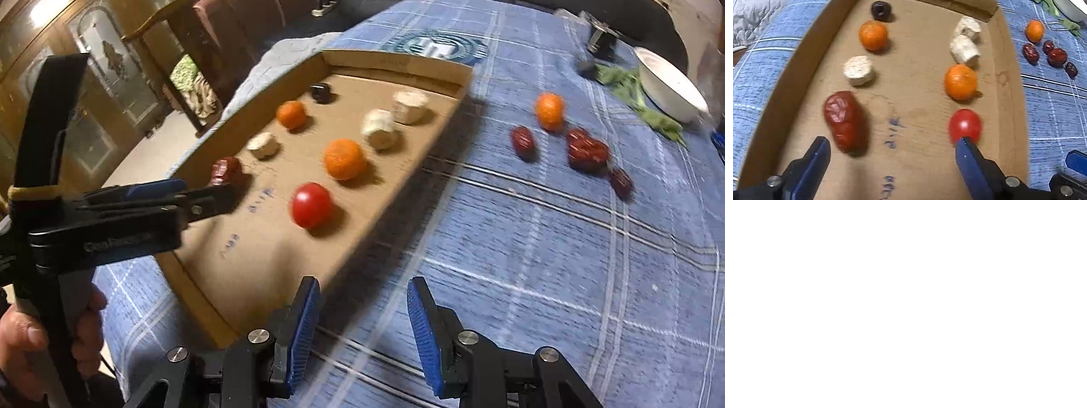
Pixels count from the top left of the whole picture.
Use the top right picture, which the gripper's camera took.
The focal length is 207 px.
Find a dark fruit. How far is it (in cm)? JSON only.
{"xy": [881, 10], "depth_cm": 22.5}
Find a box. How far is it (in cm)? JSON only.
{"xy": [1012, 88], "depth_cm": 17.9}
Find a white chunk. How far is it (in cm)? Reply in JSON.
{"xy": [859, 70], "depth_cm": 17.4}
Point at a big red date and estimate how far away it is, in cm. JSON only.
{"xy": [846, 121], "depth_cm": 14.0}
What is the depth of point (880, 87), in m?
0.186
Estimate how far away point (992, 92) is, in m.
0.202
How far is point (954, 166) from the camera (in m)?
0.155
